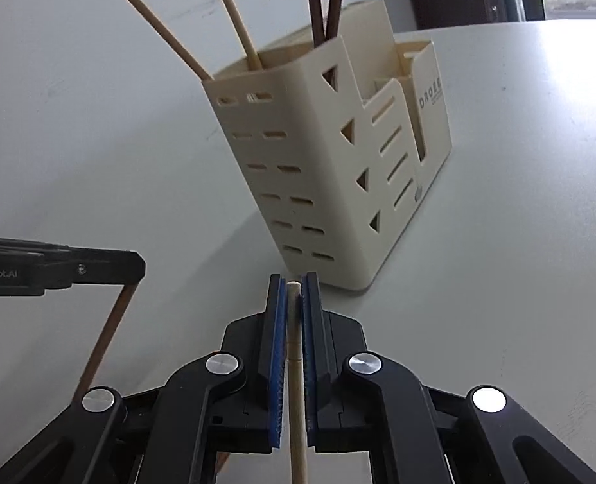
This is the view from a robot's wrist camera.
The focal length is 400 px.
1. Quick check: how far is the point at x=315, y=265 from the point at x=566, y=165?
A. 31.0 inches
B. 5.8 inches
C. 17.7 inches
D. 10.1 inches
D.
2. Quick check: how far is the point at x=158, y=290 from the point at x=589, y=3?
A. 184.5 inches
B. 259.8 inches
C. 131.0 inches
C.
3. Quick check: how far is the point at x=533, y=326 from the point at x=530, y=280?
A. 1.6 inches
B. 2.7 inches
A.
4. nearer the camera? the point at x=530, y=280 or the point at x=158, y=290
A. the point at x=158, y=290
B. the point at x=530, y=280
B.
